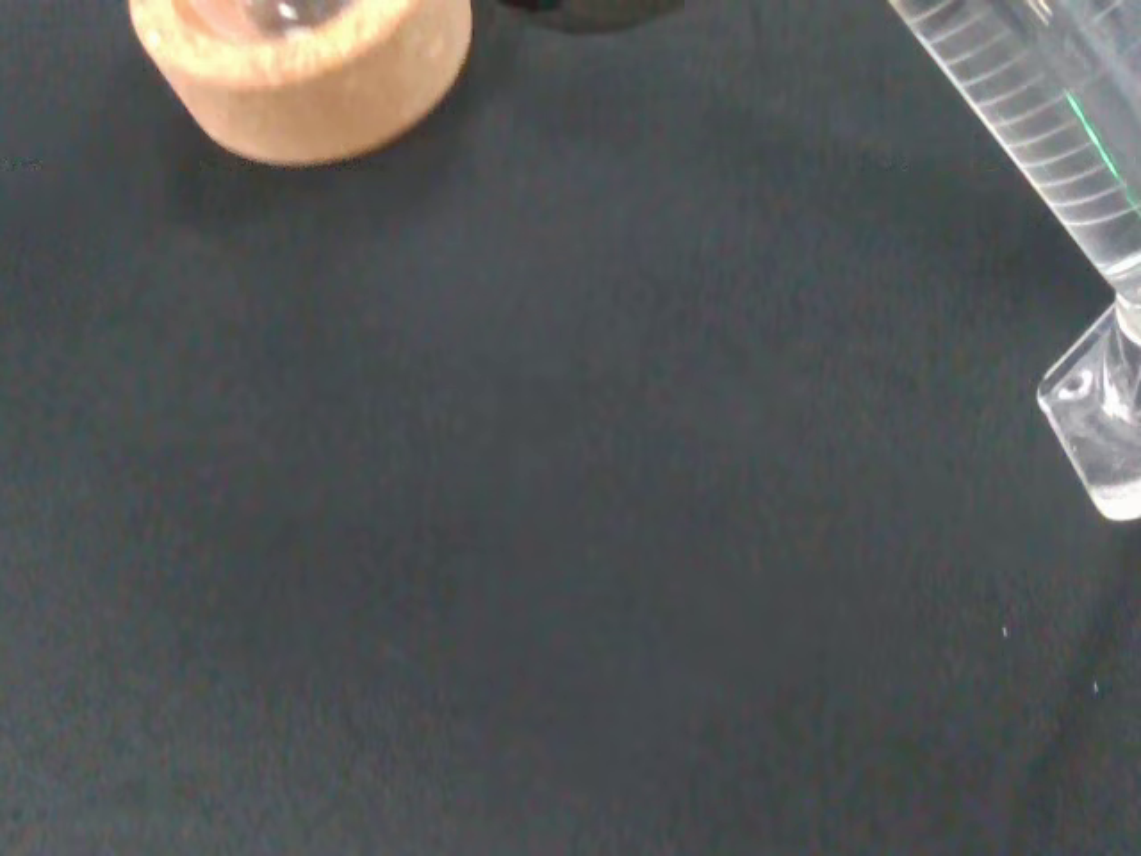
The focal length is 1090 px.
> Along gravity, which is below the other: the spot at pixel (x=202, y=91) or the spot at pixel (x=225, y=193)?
spot at pixel (x=225, y=193)
